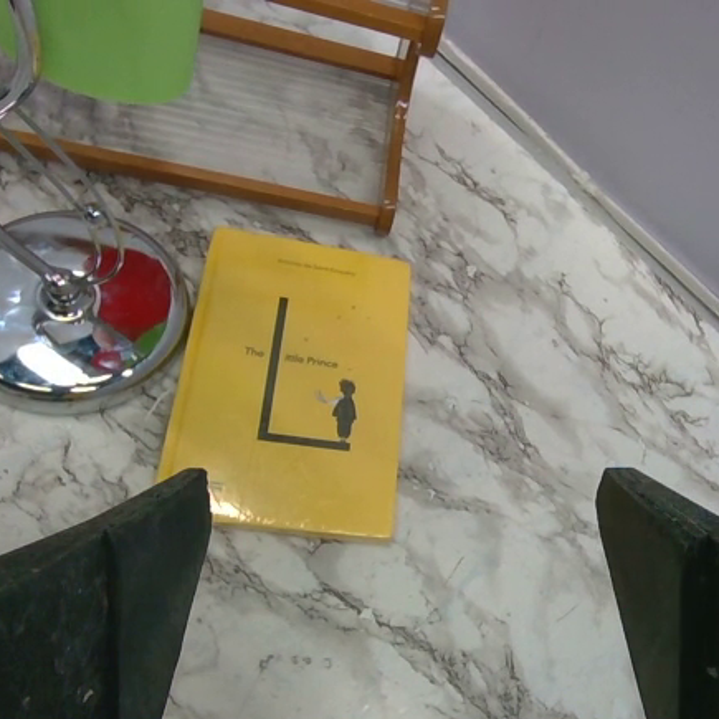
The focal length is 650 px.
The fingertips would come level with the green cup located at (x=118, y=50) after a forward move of 19.7 cm.
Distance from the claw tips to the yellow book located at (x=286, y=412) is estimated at 29.6 cm.
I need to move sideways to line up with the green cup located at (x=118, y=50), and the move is 11.9 cm left.
